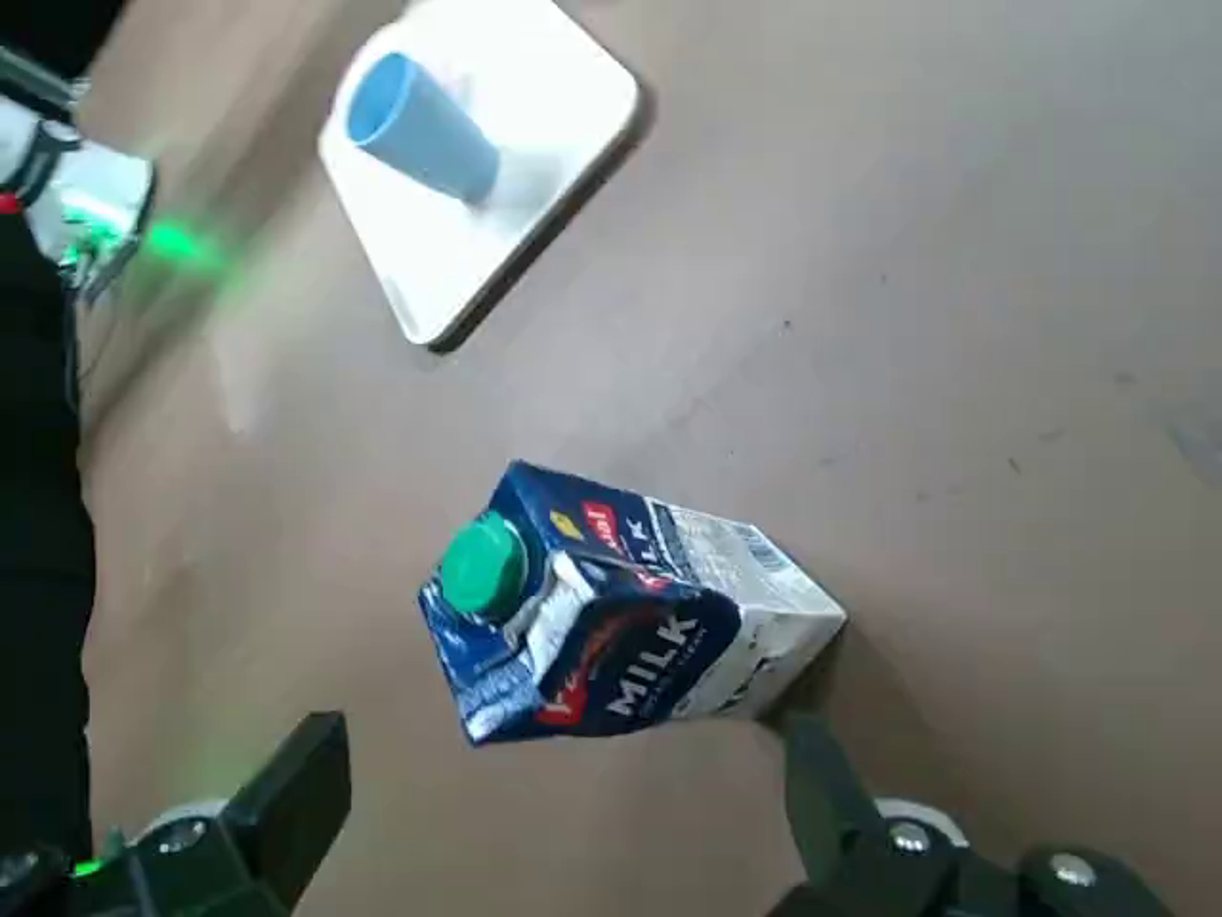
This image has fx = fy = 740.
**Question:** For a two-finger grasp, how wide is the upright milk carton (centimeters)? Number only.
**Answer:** 9.1

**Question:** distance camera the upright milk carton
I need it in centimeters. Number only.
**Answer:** 23.0

